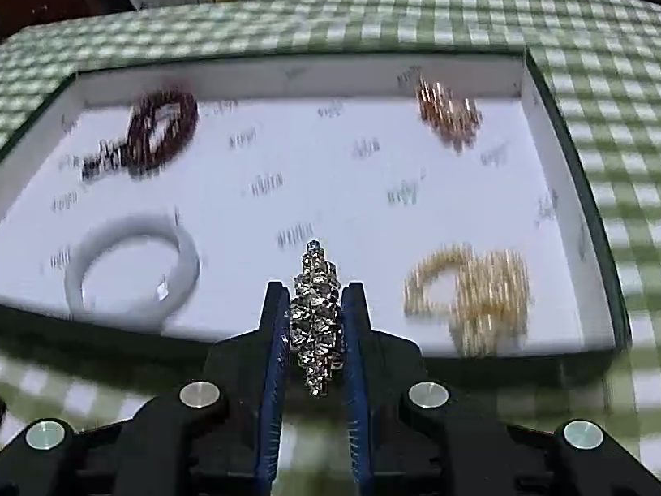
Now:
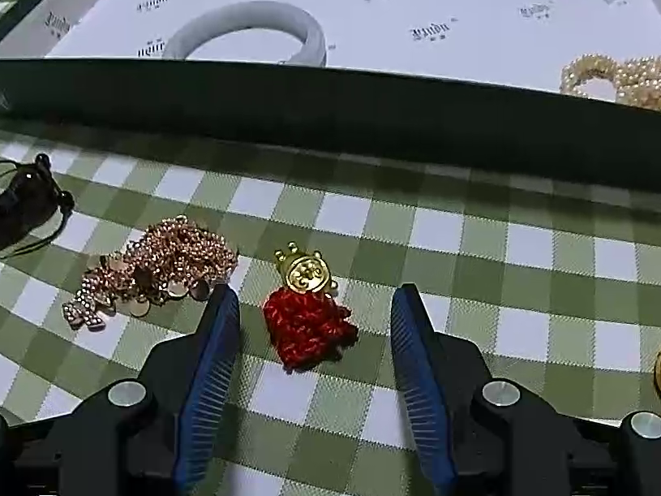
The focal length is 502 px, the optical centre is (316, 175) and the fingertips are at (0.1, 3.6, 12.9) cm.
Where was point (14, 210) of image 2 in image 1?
out of view
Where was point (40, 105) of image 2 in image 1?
out of view
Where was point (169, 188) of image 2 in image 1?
[74, 400]
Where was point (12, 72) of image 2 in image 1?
out of view
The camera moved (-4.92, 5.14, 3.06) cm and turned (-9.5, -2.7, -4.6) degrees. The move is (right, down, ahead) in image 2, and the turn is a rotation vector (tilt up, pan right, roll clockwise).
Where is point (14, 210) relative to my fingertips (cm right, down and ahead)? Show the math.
Same point in image 1: out of view, so can't triangulate
Estimated depth ≈ 15.1 cm
Right of the camera ≈ -10.5 cm
Down from the camera ≈ 1.2 cm
Offset = (right, down, depth) − fingertips = (-10.5, 1.2, 15.1) − (0.1, 3.6, 12.9) = (-10.6, -2.4, 2.2) cm
Between the fingers? no
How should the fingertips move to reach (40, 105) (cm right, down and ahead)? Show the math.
Same point in image 1: out of view, so can't triangulate
Estimated depth ≈ 18.5 cm
Right of the camera ≈ -11.5 cm
Down from the camera ≈ -2.9 cm
Offset = (right, down, depth) − fingertips = (-11.5, -2.9, 18.5) − (0.1, 3.6, 12.9) = (-11.6, -6.5, 5.6) cm
Between the fingers? no
